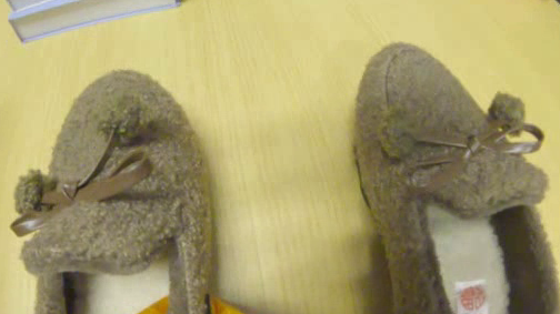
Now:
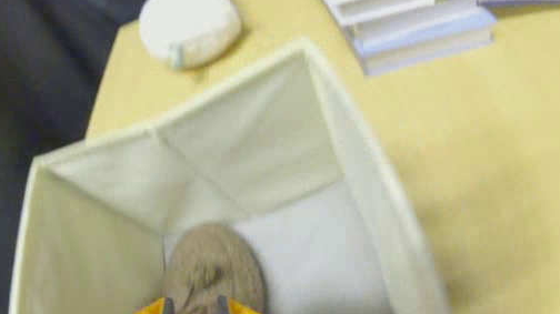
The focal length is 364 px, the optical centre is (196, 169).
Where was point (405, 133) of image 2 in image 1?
[16, 95]
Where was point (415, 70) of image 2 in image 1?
[68, 34]
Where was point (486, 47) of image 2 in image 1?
[165, 11]
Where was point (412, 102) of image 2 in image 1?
[42, 65]
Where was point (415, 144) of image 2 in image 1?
[17, 106]
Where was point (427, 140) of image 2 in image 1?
[30, 102]
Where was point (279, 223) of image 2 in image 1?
out of view
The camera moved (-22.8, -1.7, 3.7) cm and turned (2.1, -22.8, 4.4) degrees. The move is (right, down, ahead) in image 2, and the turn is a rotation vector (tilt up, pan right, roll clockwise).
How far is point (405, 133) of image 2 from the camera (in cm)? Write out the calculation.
Same point in image 1: (16, 95)
Lens distortion: too large to triangulate
Depth ≈ 29.1 cm
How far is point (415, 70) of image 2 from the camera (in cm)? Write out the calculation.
Same point in image 1: (68, 34)
Lens distortion: too large to triangulate
Depth ≈ 31.7 cm
